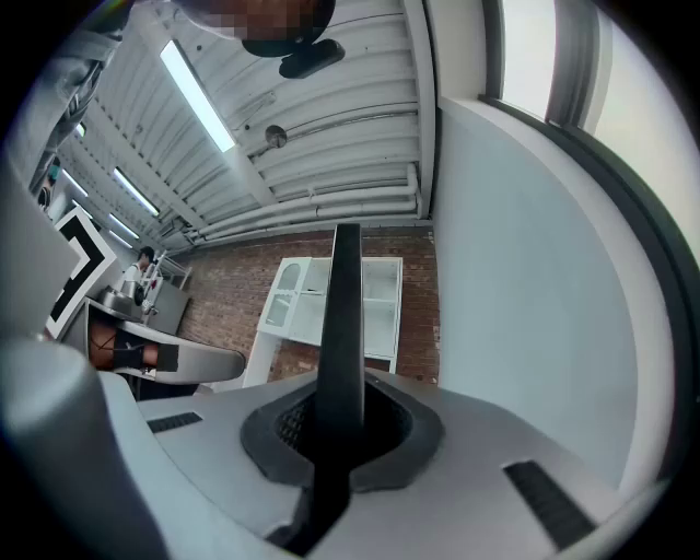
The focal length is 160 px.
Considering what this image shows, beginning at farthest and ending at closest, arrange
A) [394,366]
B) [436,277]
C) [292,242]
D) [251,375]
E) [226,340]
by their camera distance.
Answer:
[292,242] > [226,340] > [436,277] > [251,375] > [394,366]

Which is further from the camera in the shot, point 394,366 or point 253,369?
point 253,369

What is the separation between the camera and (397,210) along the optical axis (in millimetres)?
1464

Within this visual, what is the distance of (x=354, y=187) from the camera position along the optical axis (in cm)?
175.0

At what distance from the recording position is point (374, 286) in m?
1.336

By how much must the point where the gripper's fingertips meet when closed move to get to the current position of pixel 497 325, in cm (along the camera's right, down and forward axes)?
(48.7, 9.6, 31.6)

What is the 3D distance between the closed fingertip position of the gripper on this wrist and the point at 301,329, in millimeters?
1196

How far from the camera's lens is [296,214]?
1769mm

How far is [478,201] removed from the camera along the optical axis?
56.8cm

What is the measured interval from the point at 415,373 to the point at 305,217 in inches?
71.24

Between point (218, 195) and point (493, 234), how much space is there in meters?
3.344

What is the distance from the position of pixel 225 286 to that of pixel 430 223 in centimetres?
272.6

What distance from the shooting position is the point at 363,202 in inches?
61.02

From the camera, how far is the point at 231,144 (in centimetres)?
105.9

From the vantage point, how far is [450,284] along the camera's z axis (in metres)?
0.990

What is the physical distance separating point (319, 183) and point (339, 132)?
63.5 centimetres

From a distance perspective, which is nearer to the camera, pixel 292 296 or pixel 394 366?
pixel 394 366

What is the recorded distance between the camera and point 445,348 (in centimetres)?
93.5

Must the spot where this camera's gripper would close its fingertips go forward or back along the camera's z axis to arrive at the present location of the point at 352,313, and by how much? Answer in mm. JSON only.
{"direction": "back", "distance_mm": 24}

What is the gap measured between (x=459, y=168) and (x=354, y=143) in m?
1.092

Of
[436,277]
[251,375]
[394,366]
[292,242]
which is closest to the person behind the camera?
[394,366]

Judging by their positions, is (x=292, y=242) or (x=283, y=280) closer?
(x=283, y=280)

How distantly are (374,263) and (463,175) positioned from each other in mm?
788

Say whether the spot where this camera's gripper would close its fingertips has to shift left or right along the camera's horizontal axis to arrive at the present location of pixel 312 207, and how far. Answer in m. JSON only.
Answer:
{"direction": "left", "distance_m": 0.404}

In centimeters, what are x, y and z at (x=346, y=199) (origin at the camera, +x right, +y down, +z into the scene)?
(-3.7, -76.3, 147.6)

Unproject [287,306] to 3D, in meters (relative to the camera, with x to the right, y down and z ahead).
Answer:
(-0.468, 0.201, 1.174)

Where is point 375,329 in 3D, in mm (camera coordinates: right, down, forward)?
(189, 369, 1178)
